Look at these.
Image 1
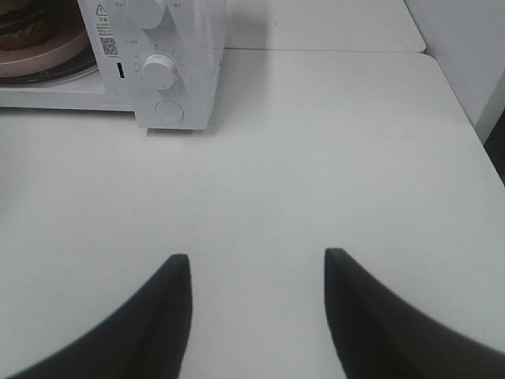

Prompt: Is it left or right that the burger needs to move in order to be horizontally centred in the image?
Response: Right

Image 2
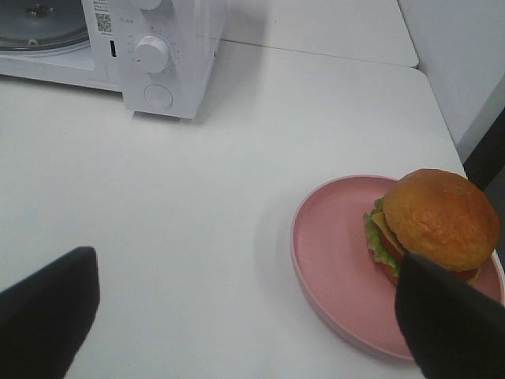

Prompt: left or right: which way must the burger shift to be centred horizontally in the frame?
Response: Left

